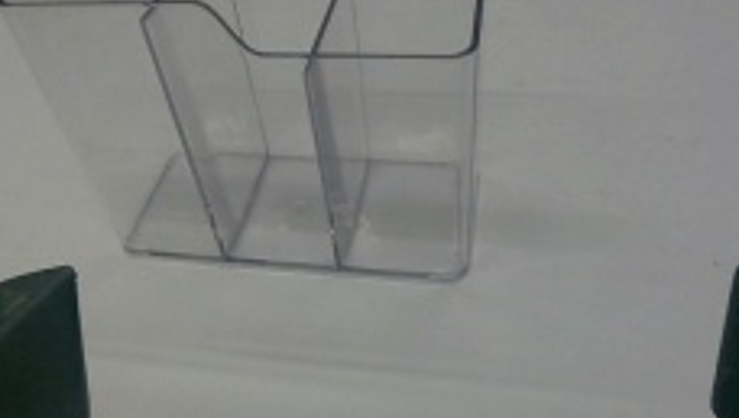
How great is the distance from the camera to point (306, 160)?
207 mm

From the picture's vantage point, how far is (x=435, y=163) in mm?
200

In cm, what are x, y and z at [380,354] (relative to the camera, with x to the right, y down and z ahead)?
(0.3, 4.5, 21.6)

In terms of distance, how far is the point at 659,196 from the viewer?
0.255 metres

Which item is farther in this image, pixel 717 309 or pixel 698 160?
pixel 698 160

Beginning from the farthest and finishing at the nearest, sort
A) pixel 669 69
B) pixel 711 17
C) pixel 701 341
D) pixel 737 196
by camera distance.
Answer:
pixel 711 17
pixel 669 69
pixel 737 196
pixel 701 341

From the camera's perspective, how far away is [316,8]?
239 millimetres

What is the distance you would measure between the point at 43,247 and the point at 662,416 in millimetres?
218

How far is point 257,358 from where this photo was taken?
21.8 centimetres

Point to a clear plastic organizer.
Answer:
(296, 72)

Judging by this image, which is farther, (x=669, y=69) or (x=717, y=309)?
(x=669, y=69)

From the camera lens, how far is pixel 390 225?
0.223 m

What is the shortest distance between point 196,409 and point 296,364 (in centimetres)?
3.3

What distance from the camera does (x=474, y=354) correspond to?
214mm

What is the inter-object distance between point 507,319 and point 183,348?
0.104 m

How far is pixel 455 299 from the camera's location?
229 mm

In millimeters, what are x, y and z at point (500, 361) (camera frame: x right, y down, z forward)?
(39, 46, 212)

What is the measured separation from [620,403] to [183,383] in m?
0.129
